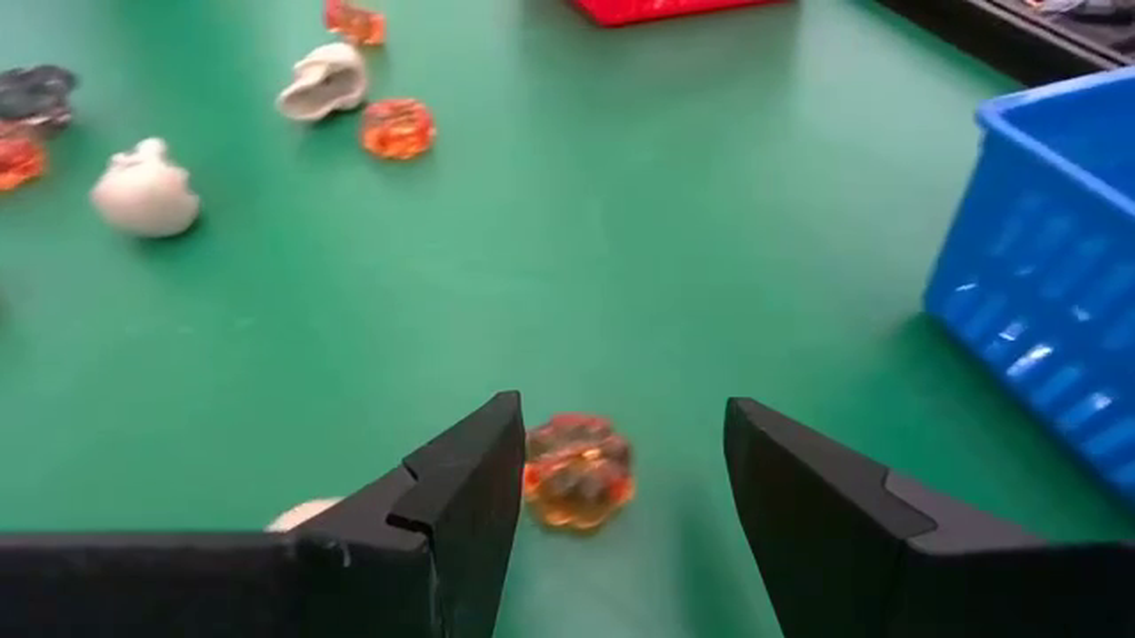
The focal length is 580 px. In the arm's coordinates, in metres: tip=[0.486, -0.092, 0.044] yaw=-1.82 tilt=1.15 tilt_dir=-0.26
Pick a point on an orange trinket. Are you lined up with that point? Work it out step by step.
Orange trinket: at (577, 470)
Going straight down, the gripper lands at: (624, 455)
Error right in the picture ≈ -0.009 m
Error up in the picture ≈ -0.004 m
Picture right, in the arm's axes = (cos(yaw), sin(yaw)) = (cos(-1.82), sin(-1.82)) = (-0.247, -0.969)
Picture up, in the arm's axes = (-sin(yaw), cos(yaw)) = (0.969, -0.247)
Move = error right · picture right + error up · picture up = -0.009 · (-0.247, -0.969) + (-0.004) · (0.969, -0.247) = (-0.002, 0.010) m
Goal = tip + move = (0.486, -0.092) + (-0.002, 0.010) = (0.484, -0.082) m
Length of the move = √((-0.002)² + 0.010²) = 0.010 m
Lined up (within 0.02 m)? 0.010 < 0.02, so yes
